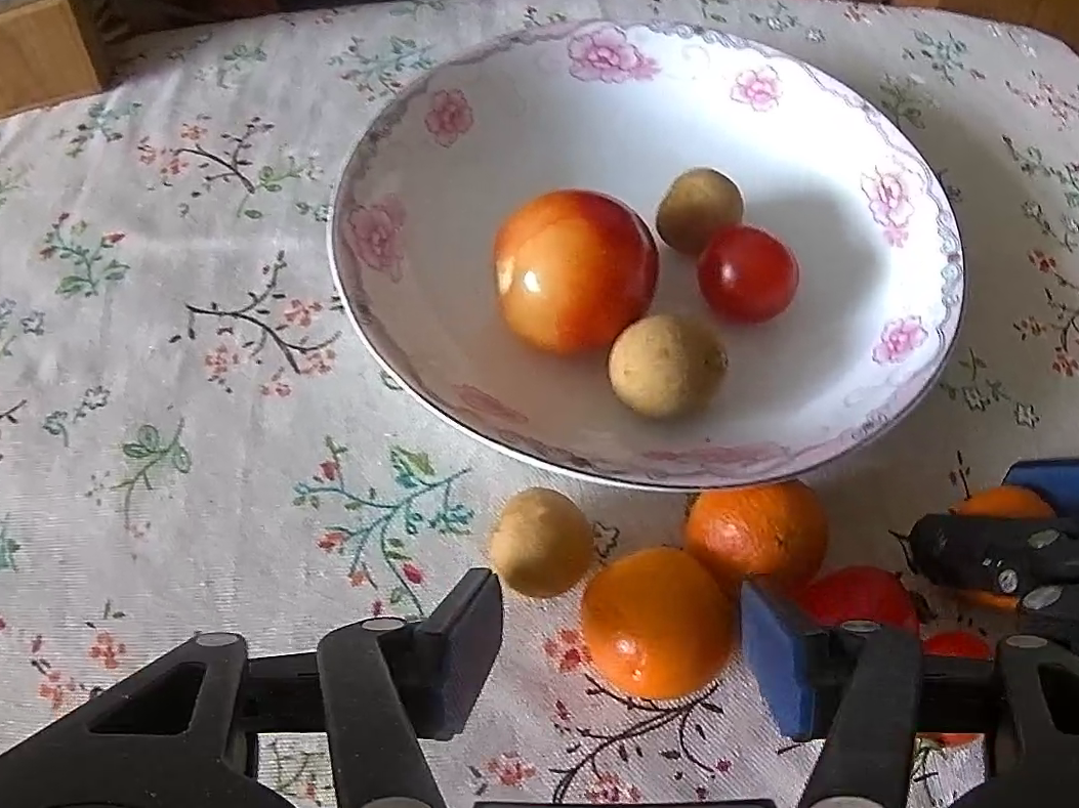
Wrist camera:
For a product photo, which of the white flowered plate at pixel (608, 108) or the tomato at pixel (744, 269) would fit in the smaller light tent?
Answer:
The tomato
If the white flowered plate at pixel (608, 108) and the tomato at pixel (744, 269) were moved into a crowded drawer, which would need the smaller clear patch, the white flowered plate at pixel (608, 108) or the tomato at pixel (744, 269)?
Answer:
The tomato
